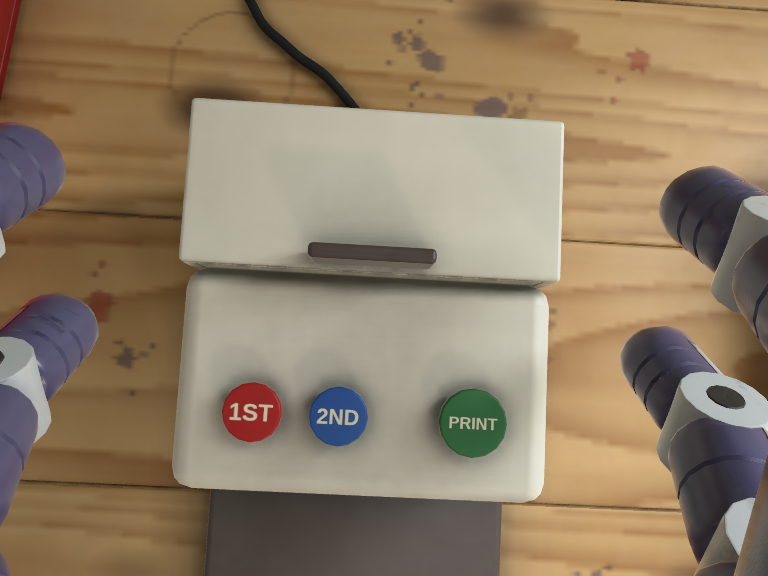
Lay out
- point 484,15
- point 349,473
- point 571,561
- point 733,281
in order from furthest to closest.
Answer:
point 484,15
point 571,561
point 349,473
point 733,281

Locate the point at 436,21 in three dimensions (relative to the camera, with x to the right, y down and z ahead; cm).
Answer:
(3.3, -17.0, 38.4)

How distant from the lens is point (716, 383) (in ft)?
0.61

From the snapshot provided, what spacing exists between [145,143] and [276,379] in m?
0.20

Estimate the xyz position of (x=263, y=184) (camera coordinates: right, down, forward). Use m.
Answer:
(-0.050, -0.043, 0.252)

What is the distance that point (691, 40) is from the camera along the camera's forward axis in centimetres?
38.9

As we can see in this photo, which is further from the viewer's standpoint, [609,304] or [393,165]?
[609,304]

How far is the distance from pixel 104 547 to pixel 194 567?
0.174 ft

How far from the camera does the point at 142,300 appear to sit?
1.187 feet

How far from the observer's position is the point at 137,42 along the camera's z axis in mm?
376

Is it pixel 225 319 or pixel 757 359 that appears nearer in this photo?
pixel 225 319

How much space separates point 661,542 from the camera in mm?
360

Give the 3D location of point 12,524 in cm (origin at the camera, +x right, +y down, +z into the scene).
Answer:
(-21.4, 13.6, 34.8)

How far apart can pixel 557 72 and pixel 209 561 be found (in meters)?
0.35

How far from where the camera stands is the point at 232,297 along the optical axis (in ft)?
0.83

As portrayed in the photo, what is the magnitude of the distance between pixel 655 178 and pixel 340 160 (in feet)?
0.75

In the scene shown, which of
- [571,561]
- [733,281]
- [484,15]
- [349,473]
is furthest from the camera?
[484,15]

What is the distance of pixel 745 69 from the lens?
389 millimetres

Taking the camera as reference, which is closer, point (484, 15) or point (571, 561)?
point (571, 561)

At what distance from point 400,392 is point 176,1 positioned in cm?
29.1

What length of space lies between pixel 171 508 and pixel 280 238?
0.648 feet

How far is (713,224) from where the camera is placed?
16.5 centimetres

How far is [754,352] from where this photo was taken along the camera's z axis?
1.221ft
